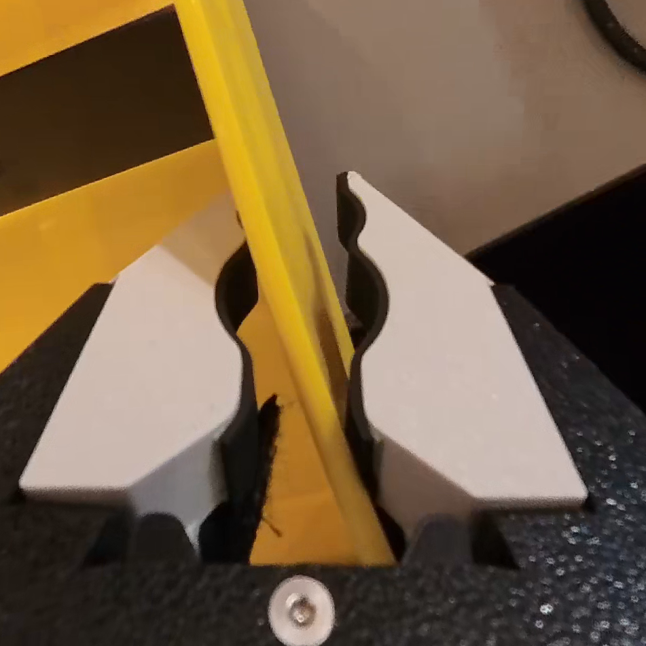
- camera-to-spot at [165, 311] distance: 8.9cm
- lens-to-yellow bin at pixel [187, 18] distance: 8.8cm
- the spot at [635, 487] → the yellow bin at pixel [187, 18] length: 9.6cm
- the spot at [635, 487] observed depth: 7.0cm
